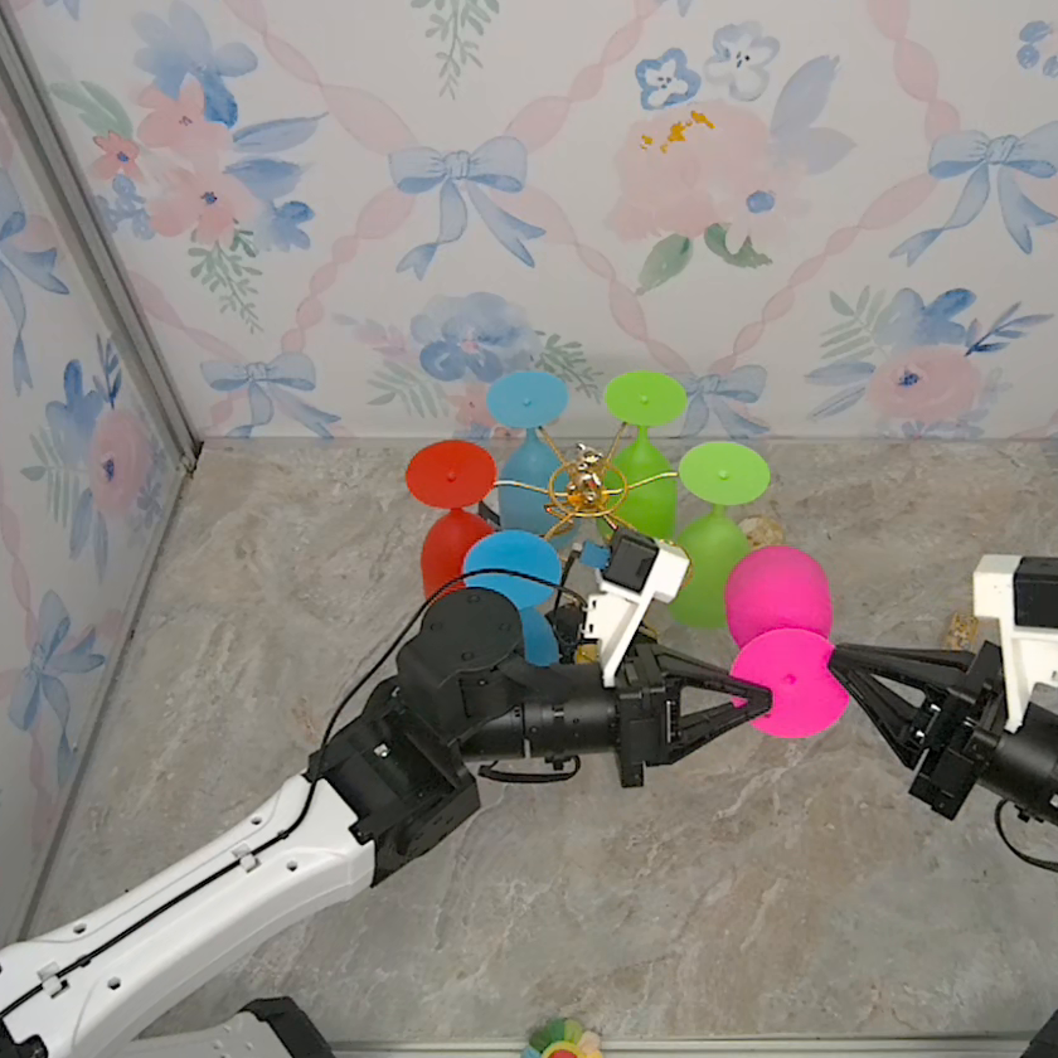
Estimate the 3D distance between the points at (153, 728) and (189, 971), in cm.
57.1
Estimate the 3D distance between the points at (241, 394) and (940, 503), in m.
0.90
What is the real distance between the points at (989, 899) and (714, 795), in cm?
26.6
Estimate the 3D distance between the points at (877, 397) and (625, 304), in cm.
36.1
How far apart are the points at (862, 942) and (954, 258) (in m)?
0.73
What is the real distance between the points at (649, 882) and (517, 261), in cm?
67.6
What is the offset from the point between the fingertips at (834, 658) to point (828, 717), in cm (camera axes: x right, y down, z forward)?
0.0, 3.9, 1.3
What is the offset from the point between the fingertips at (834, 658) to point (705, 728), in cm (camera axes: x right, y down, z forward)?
-7.8, 4.7, 1.5
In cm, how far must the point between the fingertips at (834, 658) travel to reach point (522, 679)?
20.4
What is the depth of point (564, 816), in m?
0.92
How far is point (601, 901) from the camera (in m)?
0.87
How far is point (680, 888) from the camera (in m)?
0.88
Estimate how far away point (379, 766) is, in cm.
54.6
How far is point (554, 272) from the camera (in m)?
1.07
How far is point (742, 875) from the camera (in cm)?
88.4
